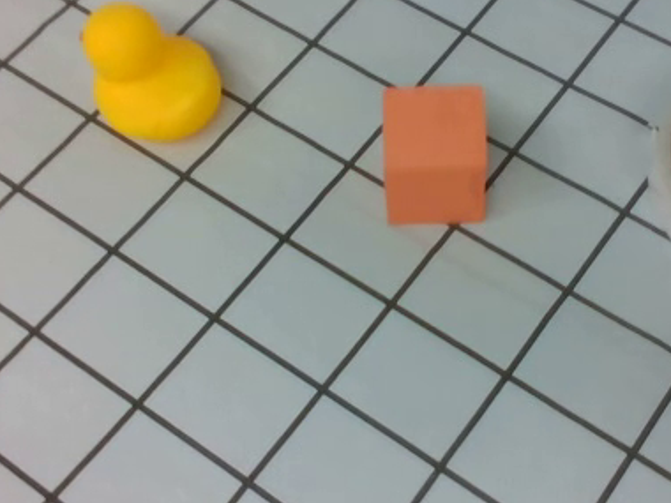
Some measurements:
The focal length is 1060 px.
* **camera depth of the orange cube seen at [433, 124]:** 37.3 cm
* **the orange cube seen at [433, 124] longest visible dimension:** 4.9 cm
